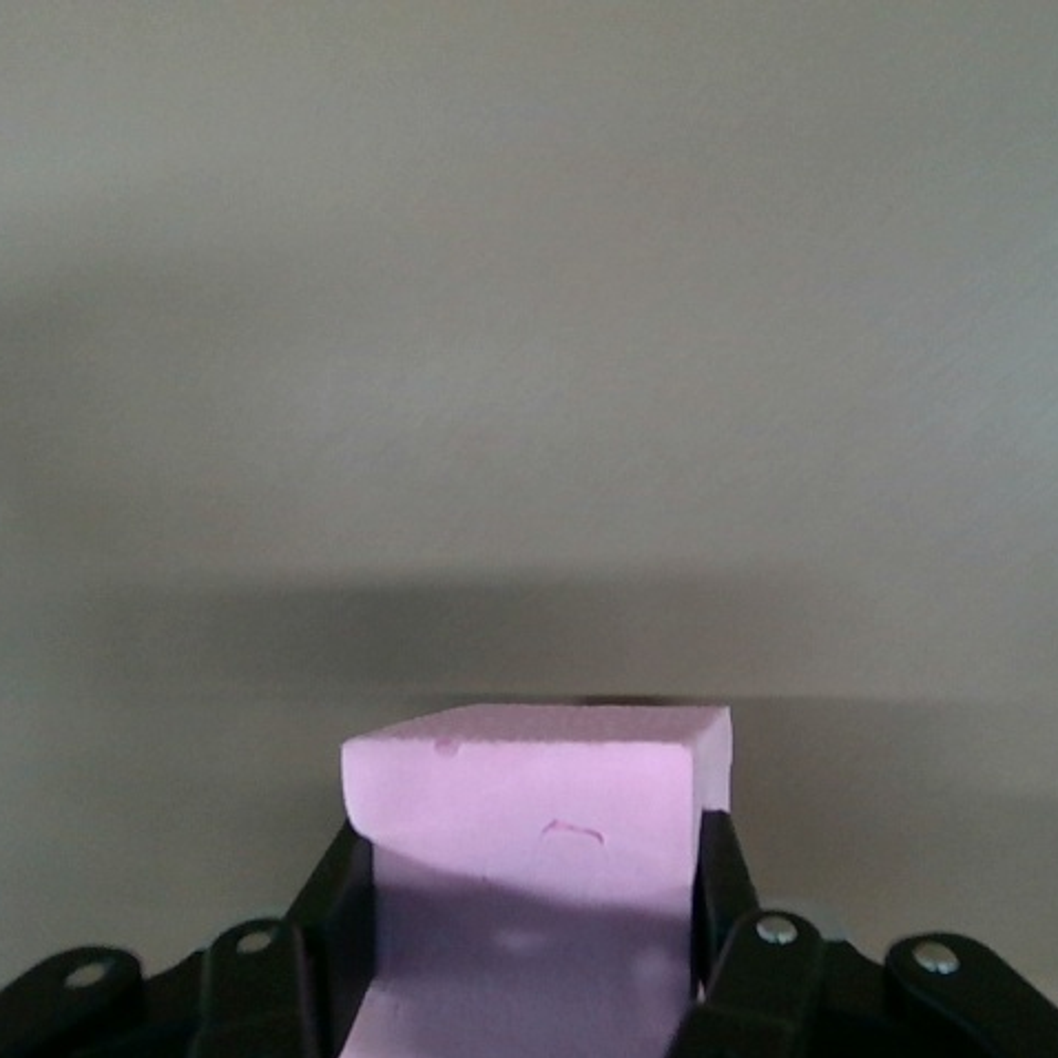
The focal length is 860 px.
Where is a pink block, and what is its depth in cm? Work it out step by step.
Location: (534, 828)
Edges: (377, 884), (691, 884)
Size in pixels = 691 − 377 = 314 px
Real size ≈ 5.1 cm
Depth = focal length × real size ÷ size in pixels = 860 × 5.1 ÷ 314 = 14.0 cm
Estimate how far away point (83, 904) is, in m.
0.268
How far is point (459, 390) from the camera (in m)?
0.230
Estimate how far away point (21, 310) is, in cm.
26.5
